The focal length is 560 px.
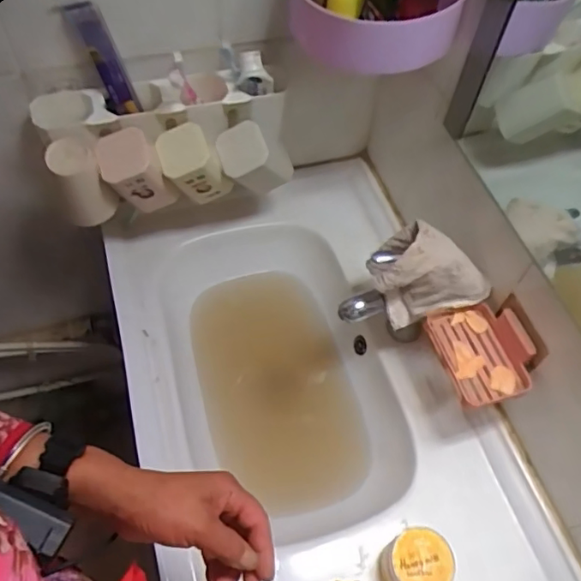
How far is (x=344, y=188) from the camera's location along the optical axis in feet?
3.04

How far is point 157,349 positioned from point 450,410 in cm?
40.4

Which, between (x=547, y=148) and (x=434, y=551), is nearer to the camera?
(x=434, y=551)

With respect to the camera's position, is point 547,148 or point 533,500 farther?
point 547,148

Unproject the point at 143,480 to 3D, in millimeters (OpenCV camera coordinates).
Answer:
(-108, 139, 409)

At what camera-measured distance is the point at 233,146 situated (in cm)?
70.0

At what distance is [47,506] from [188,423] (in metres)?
0.38

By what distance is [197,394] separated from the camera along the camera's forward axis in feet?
2.51

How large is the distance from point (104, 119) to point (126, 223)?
223mm

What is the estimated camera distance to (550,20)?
62.2 centimetres

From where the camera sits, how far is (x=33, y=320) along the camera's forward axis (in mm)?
1040

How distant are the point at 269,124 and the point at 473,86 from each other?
0.875ft

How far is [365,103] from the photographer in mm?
773

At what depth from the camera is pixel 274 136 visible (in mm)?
773

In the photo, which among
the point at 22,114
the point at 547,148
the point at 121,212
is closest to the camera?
the point at 22,114

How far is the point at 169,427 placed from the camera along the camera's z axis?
2.416 feet

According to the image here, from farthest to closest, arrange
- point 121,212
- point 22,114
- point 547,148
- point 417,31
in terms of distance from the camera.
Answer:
point 547,148 > point 121,212 > point 22,114 > point 417,31

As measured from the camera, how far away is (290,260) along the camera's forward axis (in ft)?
2.97

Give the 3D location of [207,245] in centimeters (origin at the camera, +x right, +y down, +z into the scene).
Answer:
(-13.0, -7.1, 87.4)

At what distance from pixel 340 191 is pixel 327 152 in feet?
0.22

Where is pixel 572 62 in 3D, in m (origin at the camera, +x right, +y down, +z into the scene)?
(0.431, -0.350, 0.853)

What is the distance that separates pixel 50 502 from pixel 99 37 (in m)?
0.50

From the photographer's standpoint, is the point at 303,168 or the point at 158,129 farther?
the point at 303,168
